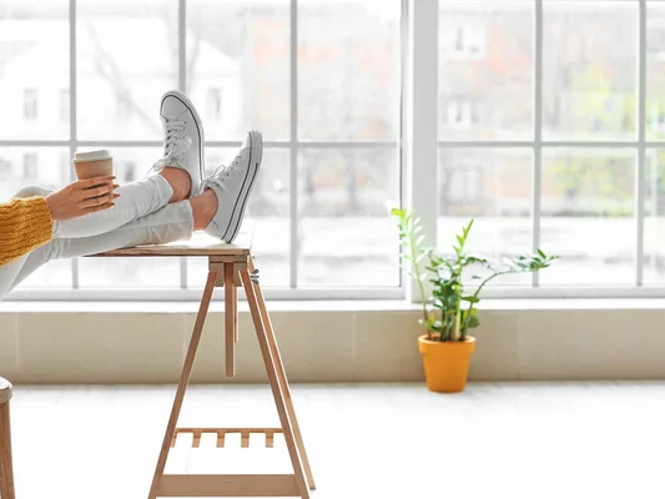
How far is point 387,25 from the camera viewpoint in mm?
4801

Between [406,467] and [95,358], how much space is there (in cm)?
170

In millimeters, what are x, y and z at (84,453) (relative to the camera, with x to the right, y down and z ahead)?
(-805, 661, 3440)

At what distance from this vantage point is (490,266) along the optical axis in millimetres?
4510

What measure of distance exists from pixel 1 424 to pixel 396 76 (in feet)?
9.51

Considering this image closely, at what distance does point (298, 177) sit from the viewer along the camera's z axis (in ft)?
15.6

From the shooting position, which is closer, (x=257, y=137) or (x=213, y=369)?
(x=257, y=137)

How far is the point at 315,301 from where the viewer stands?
15.7 feet

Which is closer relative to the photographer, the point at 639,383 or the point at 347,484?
the point at 347,484

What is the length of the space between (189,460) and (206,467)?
0.09 m

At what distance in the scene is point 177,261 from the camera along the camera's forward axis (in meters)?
4.77

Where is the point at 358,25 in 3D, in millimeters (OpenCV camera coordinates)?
(118, -1007, 4791)

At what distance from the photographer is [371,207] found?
482 centimetres

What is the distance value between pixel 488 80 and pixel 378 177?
2.17 feet

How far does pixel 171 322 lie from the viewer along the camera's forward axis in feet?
14.6

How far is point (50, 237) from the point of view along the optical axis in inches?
99.1

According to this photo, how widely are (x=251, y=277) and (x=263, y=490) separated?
57 centimetres

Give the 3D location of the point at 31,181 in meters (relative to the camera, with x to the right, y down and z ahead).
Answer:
(-1.34, -0.30, 4.72)

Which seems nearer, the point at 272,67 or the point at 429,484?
the point at 429,484

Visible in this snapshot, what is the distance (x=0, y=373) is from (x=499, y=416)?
2059 millimetres

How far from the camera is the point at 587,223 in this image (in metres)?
4.89
